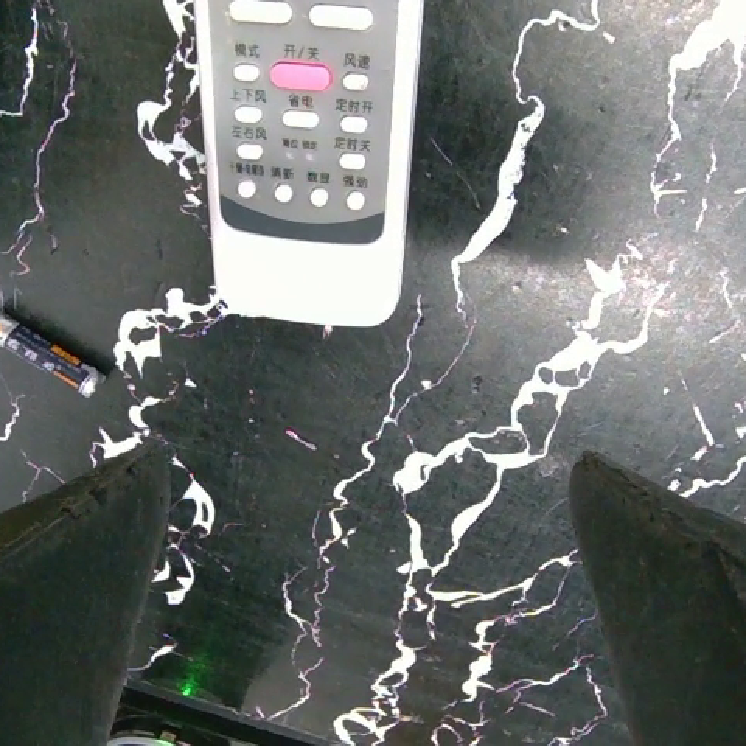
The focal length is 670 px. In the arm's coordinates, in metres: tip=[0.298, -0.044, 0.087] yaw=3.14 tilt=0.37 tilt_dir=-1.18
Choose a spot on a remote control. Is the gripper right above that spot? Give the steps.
Remote control: at (305, 61)
Where the gripper would land: (403, 320)
Gap right in the picture ≈ -0.023 m
Gap up in the picture ≈ 0.075 m
Picture right, in the arm's axes = (cos(yaw), sin(yaw)) = (cos(3.14), sin(3.14)) = (-1.000, 0.002)
Picture up, in the arm's axes = (-sin(yaw), cos(yaw)) = (-0.002, -1.000)
Move = gap right × picture right + gap up × picture up = -0.023 × (-1.000, 0.002) + 0.075 × (-0.002, -1.000) = (0.023, -0.075) m
Goal = tip + move = (0.298, -0.044) + (0.023, -0.075) = (0.321, -0.119) m
Length of the move = √(0.023² + (-0.075)²) = 0.078 m
Lined up (within 0.02 m)? 0.078 ≥ 0.02, so no
